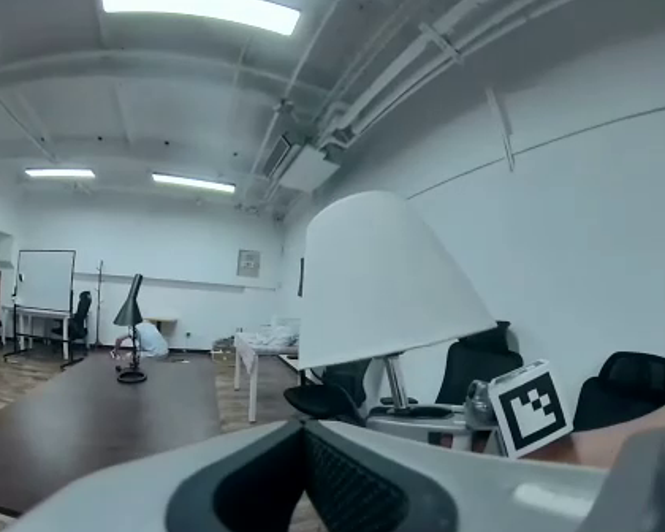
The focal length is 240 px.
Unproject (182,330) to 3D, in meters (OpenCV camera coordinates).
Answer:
(-2.873, 1.183, 3.939)

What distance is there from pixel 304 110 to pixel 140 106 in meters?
2.001

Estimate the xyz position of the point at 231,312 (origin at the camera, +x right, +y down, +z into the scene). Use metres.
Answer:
(-2.021, 0.916, 4.474)

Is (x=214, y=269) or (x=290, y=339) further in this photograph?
(x=214, y=269)

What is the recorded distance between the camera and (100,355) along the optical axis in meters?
2.647

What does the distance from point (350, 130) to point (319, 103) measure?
2.145 ft

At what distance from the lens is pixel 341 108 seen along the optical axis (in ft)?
6.925

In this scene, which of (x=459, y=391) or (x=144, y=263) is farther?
(x=144, y=263)

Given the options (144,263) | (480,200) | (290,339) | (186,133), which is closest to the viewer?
(480,200)

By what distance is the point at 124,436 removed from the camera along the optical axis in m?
0.413

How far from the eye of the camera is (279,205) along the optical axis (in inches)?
185.22

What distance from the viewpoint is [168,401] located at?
0.694 meters

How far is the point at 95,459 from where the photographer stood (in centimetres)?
28.3

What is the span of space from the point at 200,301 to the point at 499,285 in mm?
4606

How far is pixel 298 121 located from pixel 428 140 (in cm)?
145.7

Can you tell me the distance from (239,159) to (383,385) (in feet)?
12.164

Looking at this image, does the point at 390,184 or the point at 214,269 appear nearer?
the point at 390,184

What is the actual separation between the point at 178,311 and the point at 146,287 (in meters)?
0.761

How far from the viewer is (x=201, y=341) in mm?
4101

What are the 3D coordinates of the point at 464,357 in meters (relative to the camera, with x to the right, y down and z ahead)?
(0.779, 0.500, 1.257)

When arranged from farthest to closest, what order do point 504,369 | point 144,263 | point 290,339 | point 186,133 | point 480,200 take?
point 144,263
point 186,133
point 290,339
point 480,200
point 504,369

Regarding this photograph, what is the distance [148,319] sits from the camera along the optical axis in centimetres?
351.8

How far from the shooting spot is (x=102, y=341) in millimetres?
3054
